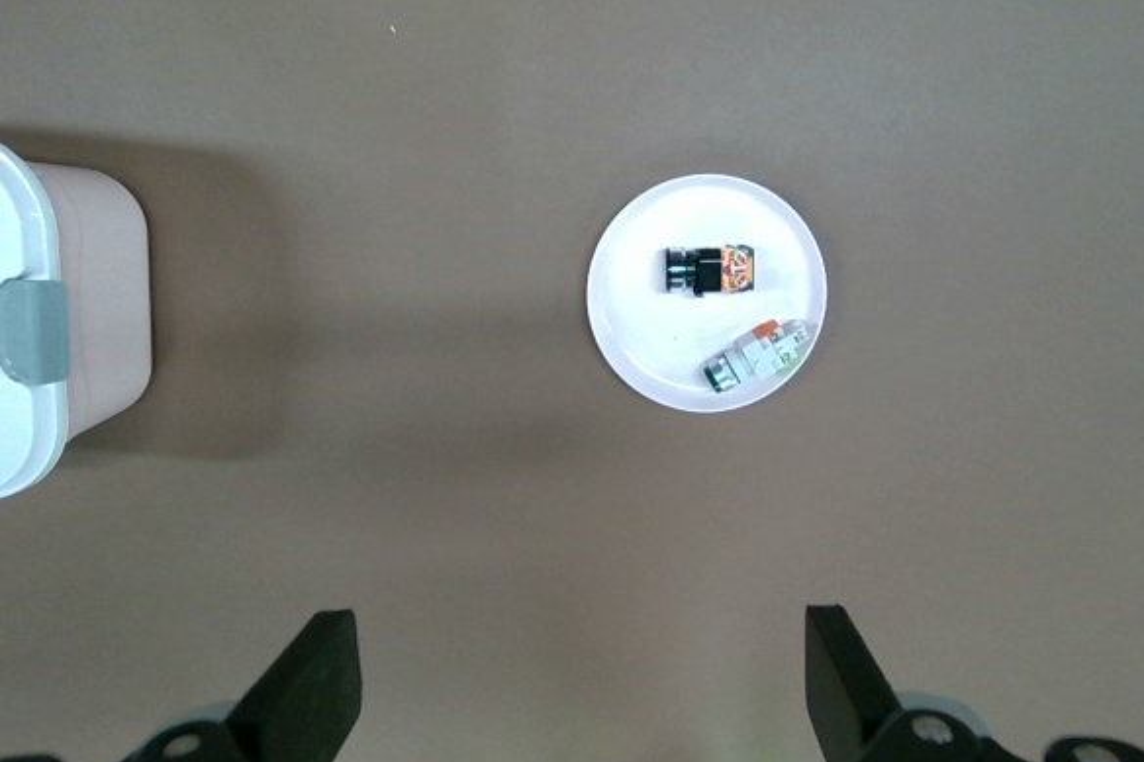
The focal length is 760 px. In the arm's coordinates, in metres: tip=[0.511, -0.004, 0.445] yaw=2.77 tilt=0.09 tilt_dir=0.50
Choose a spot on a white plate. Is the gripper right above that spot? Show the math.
White plate: pixel (655, 333)
Going straight down, the gripper lands at: (643, 319)
Gap right in the picture ~ 0.009 m
Gap up in the picture ~ -0.013 m
Picture right, in the arm's axes = (cos(yaw), sin(yaw)) = (cos(2.77), sin(2.77)) = (-0.932, 0.363)
Picture up, in the arm's axes = (-sin(yaw), cos(yaw)) = (-0.363, -0.932)
Move = gap right * picture right + gap up * picture up = 0.009 * (-0.932, 0.363) + (-0.013) * (-0.363, -0.932) = (-0.004, 0.015) m
New position = tip + move = (0.511, -0.004) + (-0.004, 0.015) = (0.507, 0.011) m
Distance to move = sqrt((-0.004)**2 + 0.015**2) = 0.016 m
Lined up (within 0.02 m)? 0.016 < 0.02, so yes
